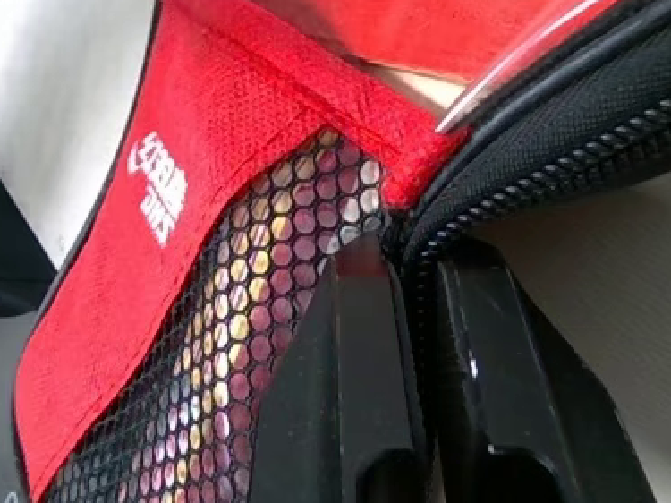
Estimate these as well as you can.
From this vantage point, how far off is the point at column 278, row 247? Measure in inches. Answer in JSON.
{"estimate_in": 4.3}
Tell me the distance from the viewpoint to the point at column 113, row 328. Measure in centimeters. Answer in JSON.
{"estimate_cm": 14.9}
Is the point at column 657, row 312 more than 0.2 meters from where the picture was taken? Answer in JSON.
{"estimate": false}
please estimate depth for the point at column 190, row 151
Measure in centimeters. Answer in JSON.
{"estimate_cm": 13.0}
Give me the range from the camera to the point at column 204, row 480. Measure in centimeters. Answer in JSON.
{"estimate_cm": 11.8}
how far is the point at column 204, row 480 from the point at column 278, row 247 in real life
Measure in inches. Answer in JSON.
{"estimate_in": 1.6}
